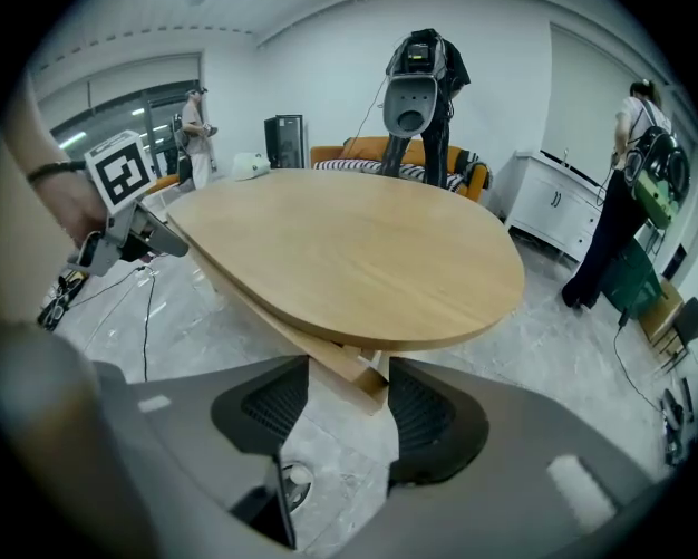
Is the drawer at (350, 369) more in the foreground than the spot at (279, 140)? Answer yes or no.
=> yes
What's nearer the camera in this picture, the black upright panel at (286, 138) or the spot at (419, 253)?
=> spot at (419, 253)
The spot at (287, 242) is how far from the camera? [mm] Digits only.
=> 164
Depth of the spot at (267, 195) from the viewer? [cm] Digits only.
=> 30.6
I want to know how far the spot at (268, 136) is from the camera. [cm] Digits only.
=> 195.4
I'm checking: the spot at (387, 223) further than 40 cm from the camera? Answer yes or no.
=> no
